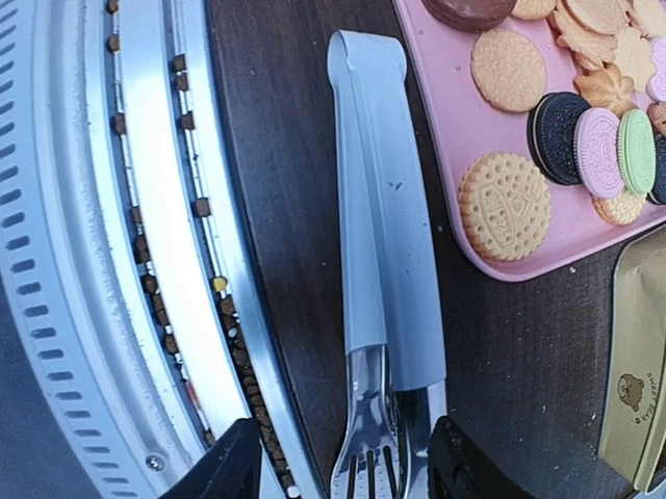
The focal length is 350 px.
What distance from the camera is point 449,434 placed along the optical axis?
0.078 metres

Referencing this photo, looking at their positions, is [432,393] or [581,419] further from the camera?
[581,419]

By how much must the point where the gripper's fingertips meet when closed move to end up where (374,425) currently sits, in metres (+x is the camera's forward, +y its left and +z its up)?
(0.056, -0.015, -0.028)

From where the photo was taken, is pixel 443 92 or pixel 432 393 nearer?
pixel 432 393

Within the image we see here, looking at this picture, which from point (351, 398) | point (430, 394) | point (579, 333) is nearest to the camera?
point (430, 394)

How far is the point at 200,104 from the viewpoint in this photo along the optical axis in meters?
0.126

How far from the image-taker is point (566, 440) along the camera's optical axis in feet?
0.594

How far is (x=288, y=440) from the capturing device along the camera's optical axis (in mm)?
149

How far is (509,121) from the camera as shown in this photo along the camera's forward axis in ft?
0.464

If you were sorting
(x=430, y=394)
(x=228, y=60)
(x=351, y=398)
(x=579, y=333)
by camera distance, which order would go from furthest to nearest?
(x=579, y=333)
(x=351, y=398)
(x=228, y=60)
(x=430, y=394)

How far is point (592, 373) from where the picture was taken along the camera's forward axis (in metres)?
0.175

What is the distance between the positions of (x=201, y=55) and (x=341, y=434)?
0.180 meters

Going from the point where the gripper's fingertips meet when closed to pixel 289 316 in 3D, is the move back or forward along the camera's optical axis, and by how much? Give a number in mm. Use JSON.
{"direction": "forward", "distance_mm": 50}

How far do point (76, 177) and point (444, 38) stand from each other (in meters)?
0.169

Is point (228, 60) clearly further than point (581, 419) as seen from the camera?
No

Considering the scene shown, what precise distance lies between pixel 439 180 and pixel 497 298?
0.064m

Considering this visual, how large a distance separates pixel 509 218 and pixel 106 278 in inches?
6.74

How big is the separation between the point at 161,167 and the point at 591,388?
272mm

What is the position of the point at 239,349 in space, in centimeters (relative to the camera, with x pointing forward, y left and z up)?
(14.3, 4.2, -4.4)

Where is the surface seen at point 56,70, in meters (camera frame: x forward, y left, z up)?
(0.110, 0.127, 0.080)

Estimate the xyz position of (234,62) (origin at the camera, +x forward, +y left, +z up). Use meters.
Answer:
(0.126, 0.042, 0.075)

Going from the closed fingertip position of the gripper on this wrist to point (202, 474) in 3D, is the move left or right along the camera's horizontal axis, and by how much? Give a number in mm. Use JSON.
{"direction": "left", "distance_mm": 31}

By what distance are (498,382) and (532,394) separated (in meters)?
0.030

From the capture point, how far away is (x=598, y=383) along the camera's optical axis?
178 millimetres

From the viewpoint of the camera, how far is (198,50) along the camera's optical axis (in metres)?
0.123

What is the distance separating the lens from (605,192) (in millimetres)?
133

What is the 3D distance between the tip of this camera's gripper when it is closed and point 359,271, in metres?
0.056
